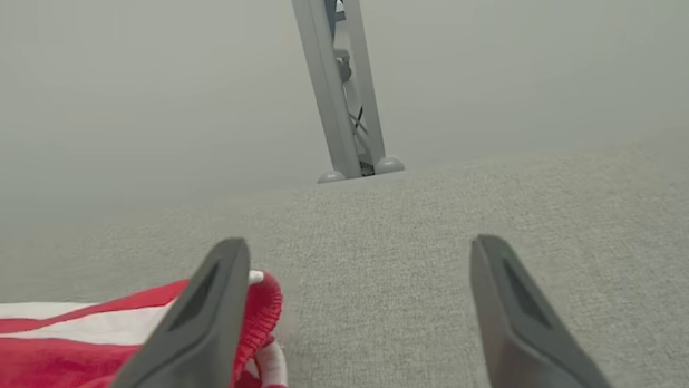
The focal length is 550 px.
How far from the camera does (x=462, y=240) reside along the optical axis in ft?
0.957

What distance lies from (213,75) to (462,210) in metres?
0.433

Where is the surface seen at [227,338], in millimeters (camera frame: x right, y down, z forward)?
(-19, 23, 87)

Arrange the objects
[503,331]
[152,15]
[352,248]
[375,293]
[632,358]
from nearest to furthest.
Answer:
[503,331] → [632,358] → [375,293] → [352,248] → [152,15]

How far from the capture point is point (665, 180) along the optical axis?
12.40 inches

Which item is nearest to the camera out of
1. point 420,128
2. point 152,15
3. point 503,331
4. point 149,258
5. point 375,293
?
point 503,331

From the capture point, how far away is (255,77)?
0.660 meters

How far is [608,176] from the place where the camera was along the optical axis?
0.329 meters

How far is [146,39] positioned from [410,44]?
0.308 metres

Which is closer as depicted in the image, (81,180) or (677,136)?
(677,136)

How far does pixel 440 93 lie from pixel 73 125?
0.459 m

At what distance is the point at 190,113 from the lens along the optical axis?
680mm

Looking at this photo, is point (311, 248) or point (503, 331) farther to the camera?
point (311, 248)

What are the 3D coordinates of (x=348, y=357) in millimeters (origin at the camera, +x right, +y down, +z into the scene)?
(1, 68, 229)

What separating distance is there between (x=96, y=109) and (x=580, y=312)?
0.626 metres

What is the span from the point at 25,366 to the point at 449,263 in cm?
19.6

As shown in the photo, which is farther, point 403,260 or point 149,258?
point 149,258

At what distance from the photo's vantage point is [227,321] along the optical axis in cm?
8.7

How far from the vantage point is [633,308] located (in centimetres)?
22.6

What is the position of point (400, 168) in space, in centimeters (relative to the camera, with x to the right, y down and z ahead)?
(7.3, -3.4, 71.7)

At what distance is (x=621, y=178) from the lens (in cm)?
32.3

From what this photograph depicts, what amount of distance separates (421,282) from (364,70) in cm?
44.2

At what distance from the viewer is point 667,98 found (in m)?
0.657
